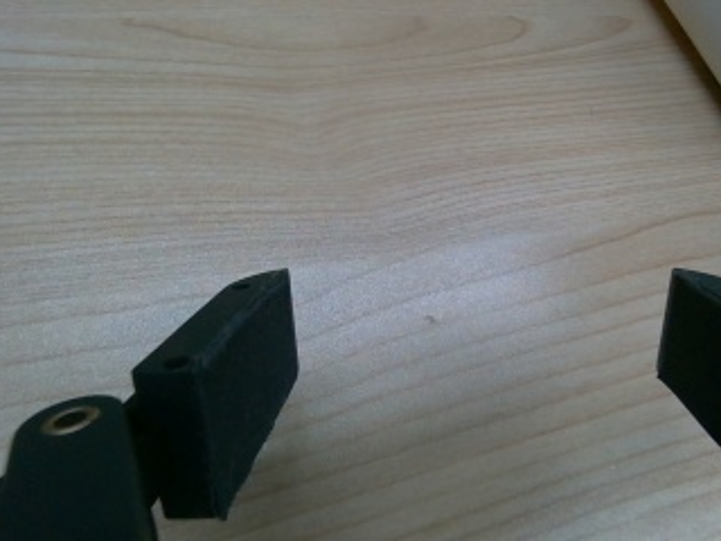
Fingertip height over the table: 1.8 centimetres
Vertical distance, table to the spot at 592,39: 0.0 centimetres
